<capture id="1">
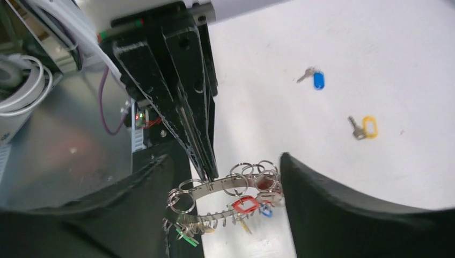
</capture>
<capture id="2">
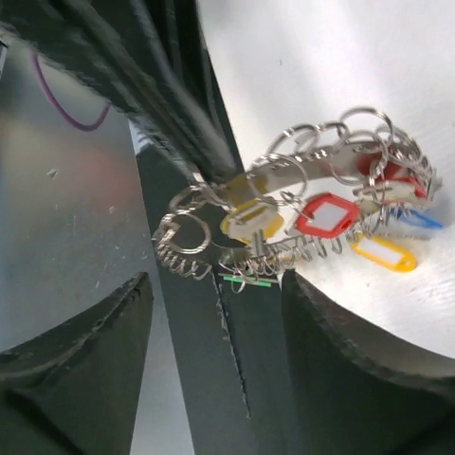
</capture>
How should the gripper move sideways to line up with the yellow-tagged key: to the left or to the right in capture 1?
right
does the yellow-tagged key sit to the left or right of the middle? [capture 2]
right
